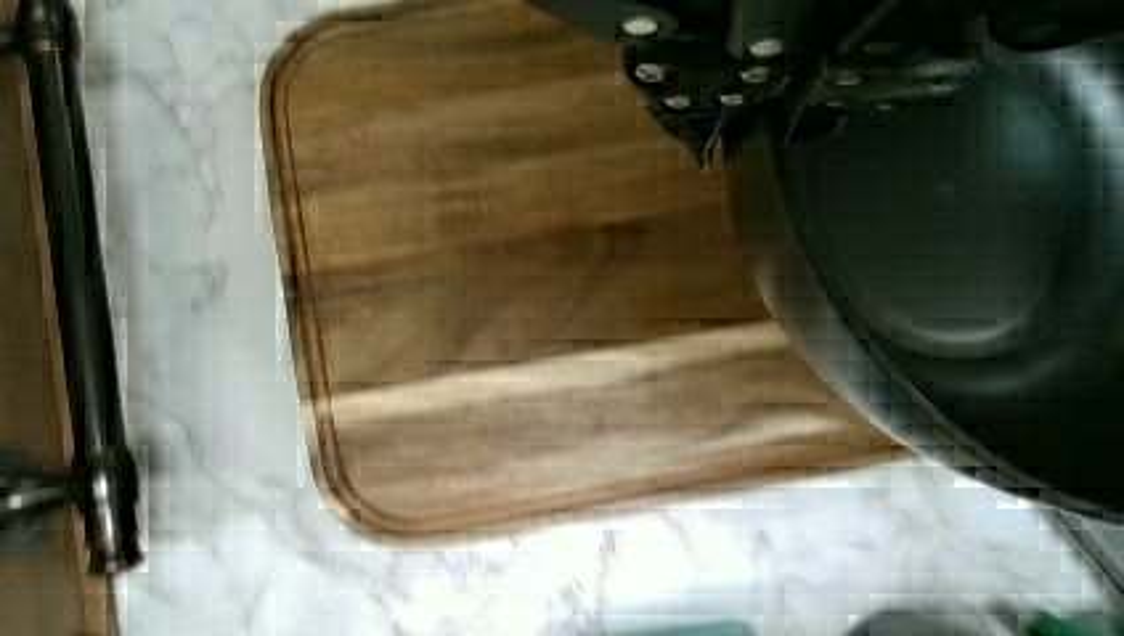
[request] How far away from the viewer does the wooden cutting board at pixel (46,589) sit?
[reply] roughly 402 mm
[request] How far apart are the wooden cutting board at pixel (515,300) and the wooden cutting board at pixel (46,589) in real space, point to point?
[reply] roughly 273 mm
